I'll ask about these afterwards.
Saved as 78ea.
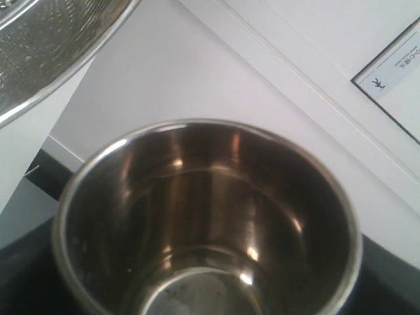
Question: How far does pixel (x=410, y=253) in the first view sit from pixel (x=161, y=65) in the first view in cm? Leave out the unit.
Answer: 82.2

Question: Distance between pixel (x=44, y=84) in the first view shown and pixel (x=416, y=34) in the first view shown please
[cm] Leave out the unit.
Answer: 75.4

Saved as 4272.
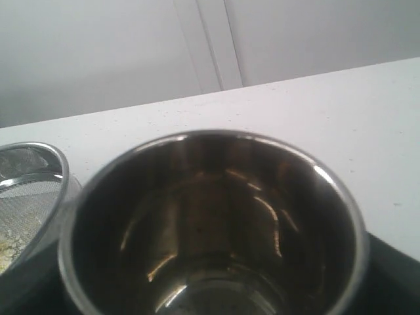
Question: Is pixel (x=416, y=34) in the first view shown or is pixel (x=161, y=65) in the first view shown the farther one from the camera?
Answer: pixel (x=161, y=65) in the first view shown

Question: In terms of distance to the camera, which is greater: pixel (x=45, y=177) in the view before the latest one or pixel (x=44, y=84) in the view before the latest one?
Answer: pixel (x=45, y=177) in the view before the latest one

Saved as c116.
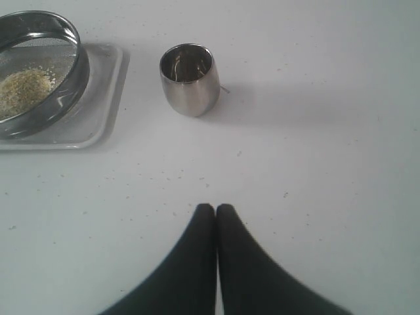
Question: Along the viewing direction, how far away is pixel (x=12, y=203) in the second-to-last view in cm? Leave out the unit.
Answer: 33.7

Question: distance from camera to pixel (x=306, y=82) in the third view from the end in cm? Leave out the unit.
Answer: 77.0

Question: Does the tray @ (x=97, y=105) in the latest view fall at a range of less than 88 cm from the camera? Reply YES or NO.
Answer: YES

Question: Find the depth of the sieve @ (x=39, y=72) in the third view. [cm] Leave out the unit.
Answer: 51.5

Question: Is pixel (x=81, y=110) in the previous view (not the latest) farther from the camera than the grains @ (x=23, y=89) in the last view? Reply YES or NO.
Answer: YES

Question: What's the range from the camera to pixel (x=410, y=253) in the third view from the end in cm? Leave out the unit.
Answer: 86.6

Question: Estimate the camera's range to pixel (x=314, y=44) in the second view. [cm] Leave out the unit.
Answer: 80.1

